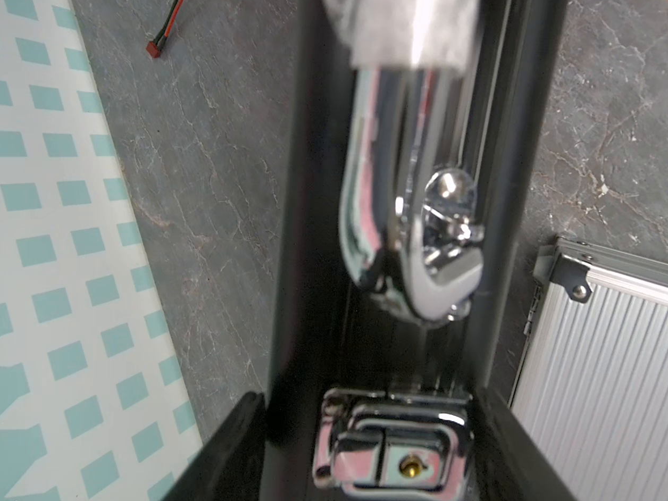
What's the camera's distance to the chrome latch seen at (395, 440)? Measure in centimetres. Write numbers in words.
eight centimetres
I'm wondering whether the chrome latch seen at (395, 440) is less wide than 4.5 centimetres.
yes
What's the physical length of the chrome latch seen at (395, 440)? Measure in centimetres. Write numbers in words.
four centimetres
